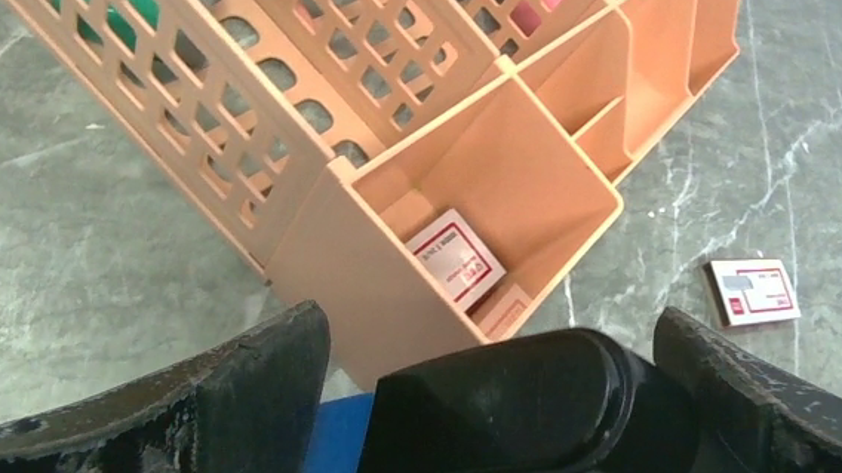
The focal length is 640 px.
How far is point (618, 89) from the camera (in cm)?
29.7
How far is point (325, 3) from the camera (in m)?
0.257
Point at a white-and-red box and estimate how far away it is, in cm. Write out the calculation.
Location: (755, 291)
Edges: (750, 259), (758, 322)
Apparent size = sqrt((758 - 750)**2 + (322 - 259)**2) = 64 px
True size ~ 3.9 cm
Distance from the camera = focal length * true size / apparent size = 640 * 3.9 / 64 = 39.0 cm
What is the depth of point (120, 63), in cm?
21.4
